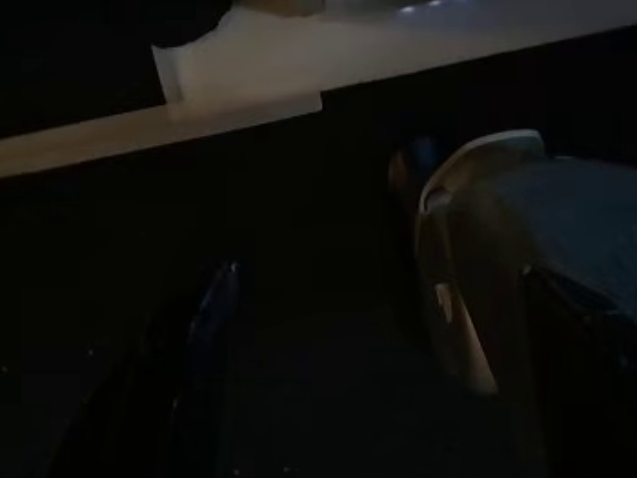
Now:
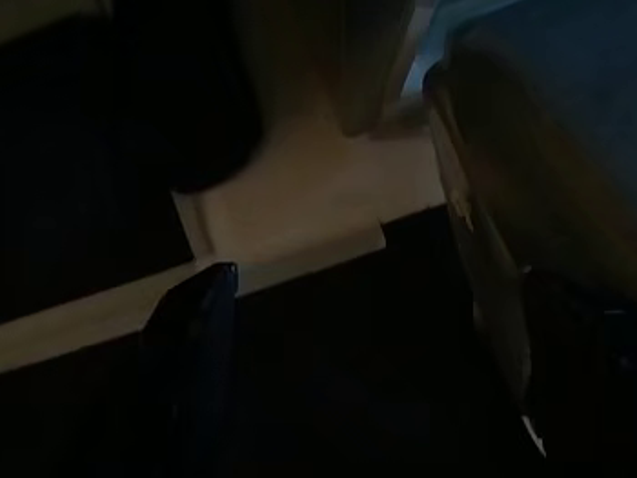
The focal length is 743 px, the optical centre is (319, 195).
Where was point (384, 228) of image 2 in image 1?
[323, 94]
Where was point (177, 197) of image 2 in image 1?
[155, 49]
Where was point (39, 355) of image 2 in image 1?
[33, 167]
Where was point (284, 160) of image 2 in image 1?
[247, 29]
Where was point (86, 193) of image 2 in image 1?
[79, 38]
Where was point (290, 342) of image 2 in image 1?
[236, 178]
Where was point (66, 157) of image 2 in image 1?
[64, 5]
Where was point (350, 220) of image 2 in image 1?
[295, 85]
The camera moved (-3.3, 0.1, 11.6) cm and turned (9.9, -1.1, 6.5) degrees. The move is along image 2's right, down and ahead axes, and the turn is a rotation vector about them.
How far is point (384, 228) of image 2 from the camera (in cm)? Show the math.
Match in image 1: (323, 94)
Lens distortion: small
Corrected for the turn = (323, 94) rotated by (-9.9, 1.1, -6.5) degrees = (333, 222)
Shift in x = 333 - 384 = -51 px
Pixels from centre = 333 - 319 = 14 px
Depth = (focal length × move right - pixels from centre × move ahead) / shift = (743 × (-3.3) - 14 × 11.6) / (-51) = (-2451.9 - 162.4) / (-51) = -2614.3 / (-51) = 51.3 cm
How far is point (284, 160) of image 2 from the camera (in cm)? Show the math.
Match in image 1: (247, 29)
Lens distortion: small
Corrected for the turn = (247, 29) rotated by (-9.9, 1.1, -6.5) degrees = (252, 168)
Shift in x = 252 - 284 = -32 px
Pixels from centre = 252 - 319 = -67 px
Depth = (focal length × move right - pixels from centre × move ahead) / shift = (743 × (-3.3) - (-67) × 11.6) / (-32) = (-2451.9 - (-777.2)) / (-32) = -1674.7 / (-32) = 52.3 cm
